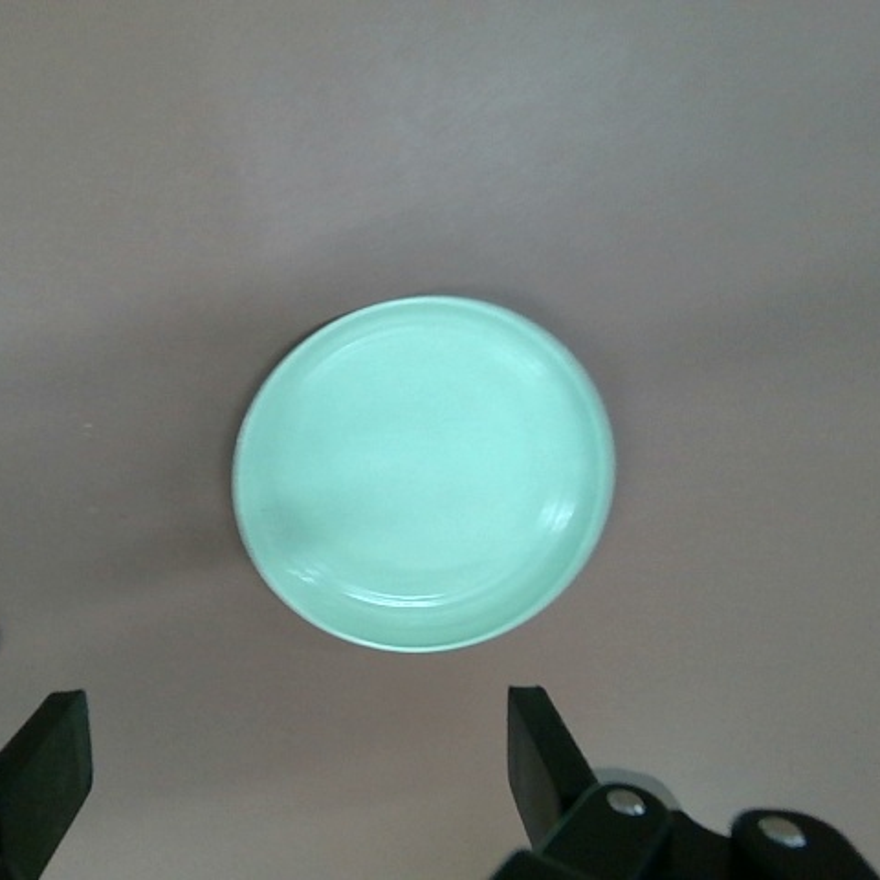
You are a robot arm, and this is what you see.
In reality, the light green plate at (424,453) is 20 centimeters wide.
